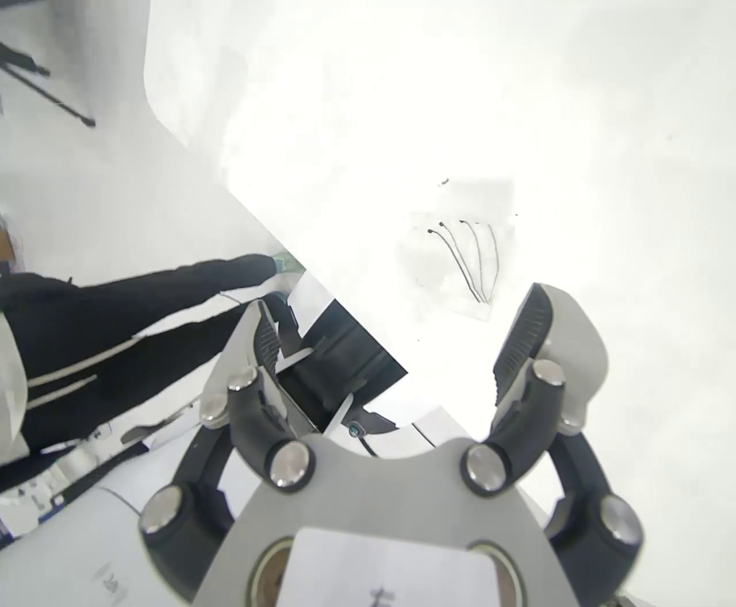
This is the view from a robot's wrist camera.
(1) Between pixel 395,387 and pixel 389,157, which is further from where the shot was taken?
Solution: pixel 395,387
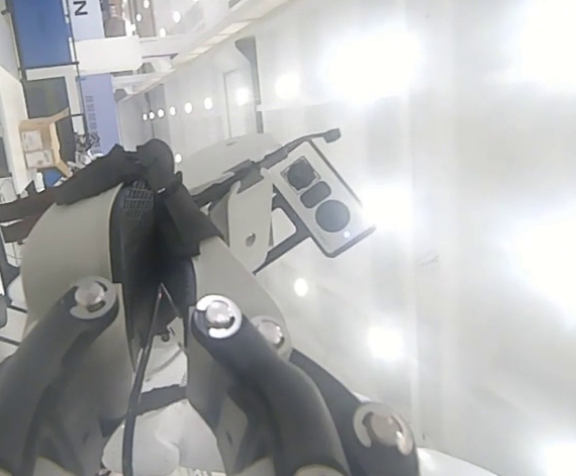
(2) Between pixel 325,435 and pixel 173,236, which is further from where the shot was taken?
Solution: pixel 173,236
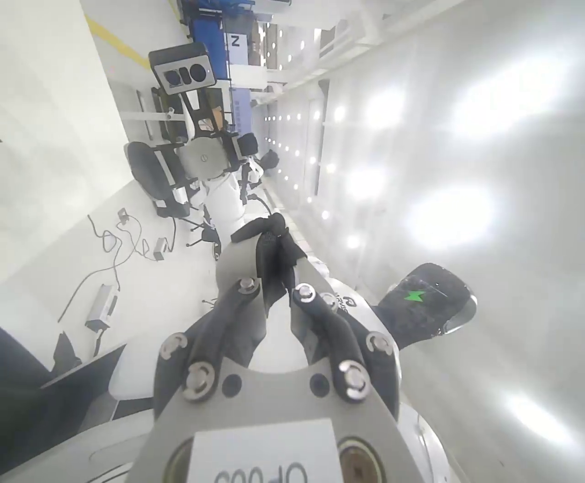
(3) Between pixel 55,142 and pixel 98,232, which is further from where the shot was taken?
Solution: pixel 98,232
